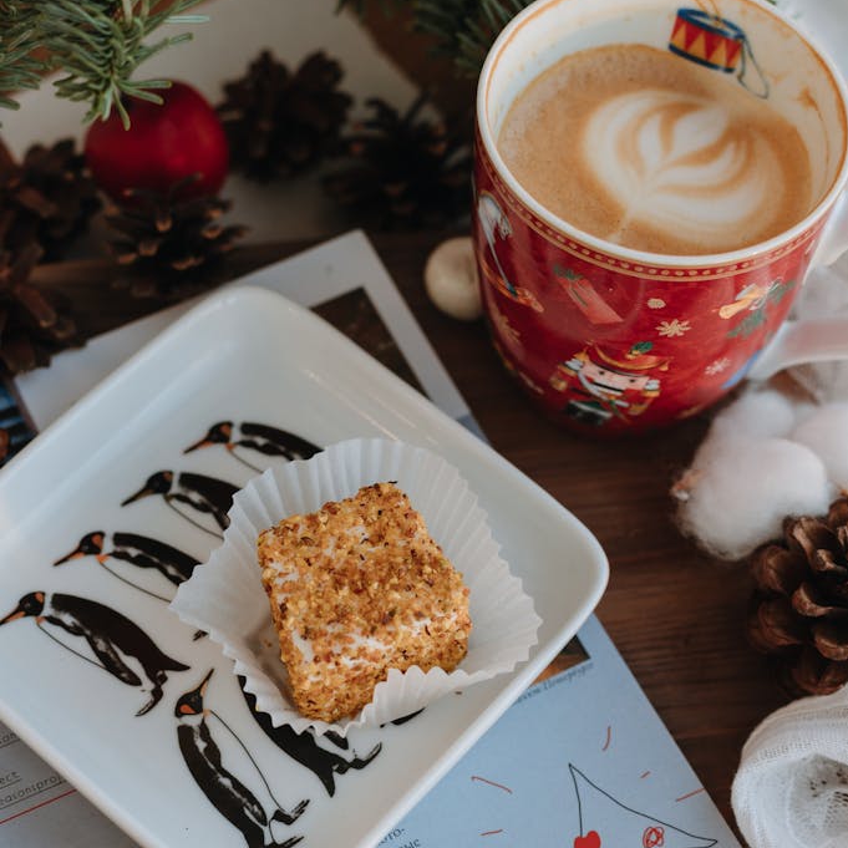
Would the square crumb cake make it through a 10 cm-wide passage? True or false? -> true
What width must the gripper clear to close on the white paper cupcake liner? Measure in cm. -> 7.5 cm
The square crumb cake or the red ornament ball @ (x=160, y=146), farther from camera? -> the red ornament ball
What is the length of the red ornament ball @ (x=160, y=146) at its widest or tallest, whichever is longer? Measure in cm. -> 3.6 cm
